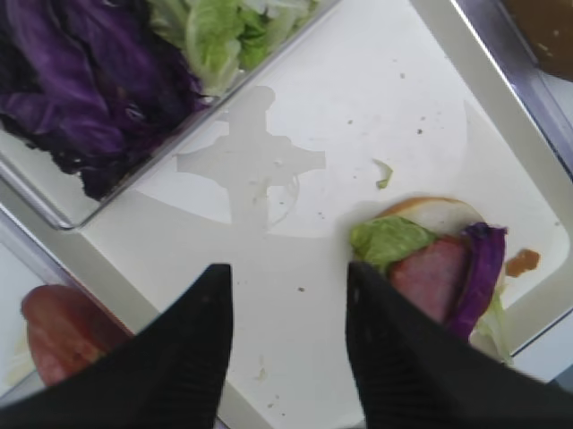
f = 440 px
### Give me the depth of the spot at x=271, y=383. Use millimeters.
The spot at x=271, y=383 lies at roughly 290 millimeters from the camera.

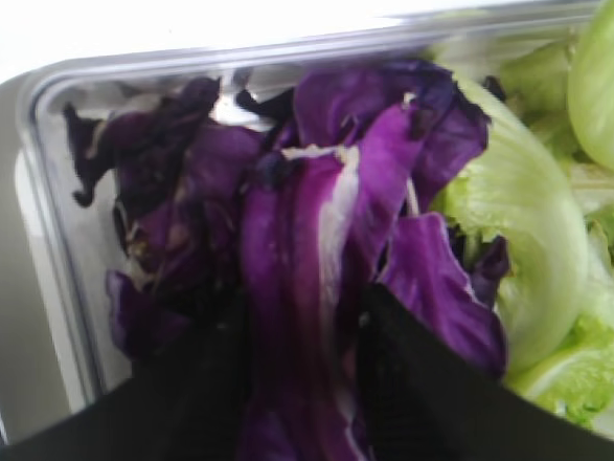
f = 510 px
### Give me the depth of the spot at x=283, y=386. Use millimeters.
The spot at x=283, y=386 lies at roughly 123 millimeters from the camera.

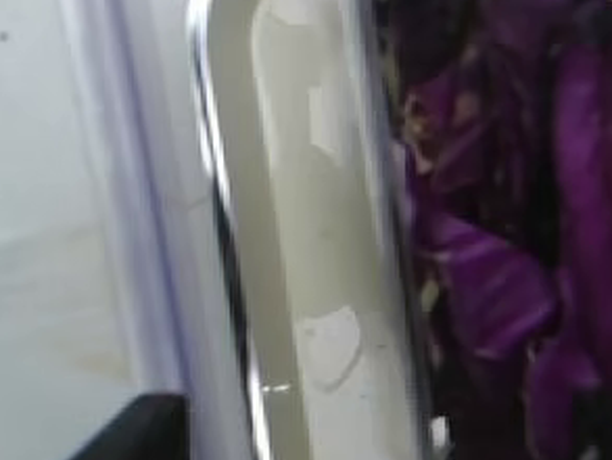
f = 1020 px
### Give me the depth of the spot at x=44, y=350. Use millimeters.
The spot at x=44, y=350 lies at roughly 206 millimeters from the camera.

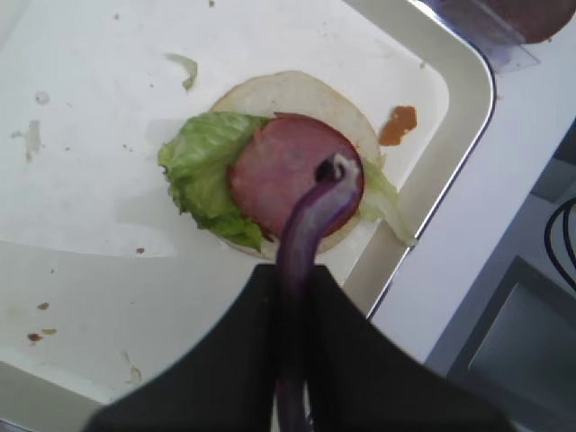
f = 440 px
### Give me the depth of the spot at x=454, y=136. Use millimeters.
The spot at x=454, y=136 lies at roughly 226 millimeters from the camera.

